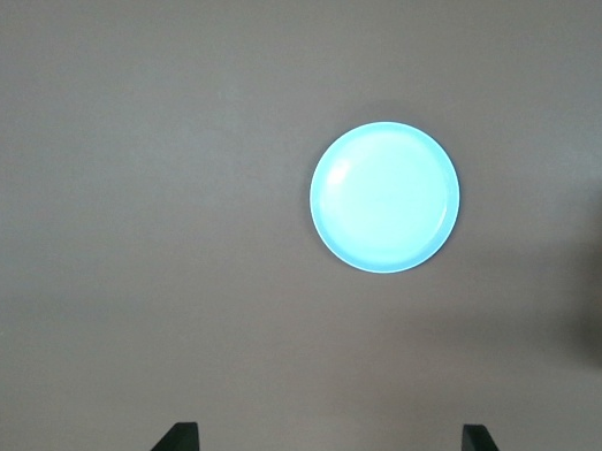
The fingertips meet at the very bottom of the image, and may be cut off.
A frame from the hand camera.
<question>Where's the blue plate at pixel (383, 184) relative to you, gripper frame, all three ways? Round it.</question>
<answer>4 cm right, 15 cm up and 41 cm forward</answer>
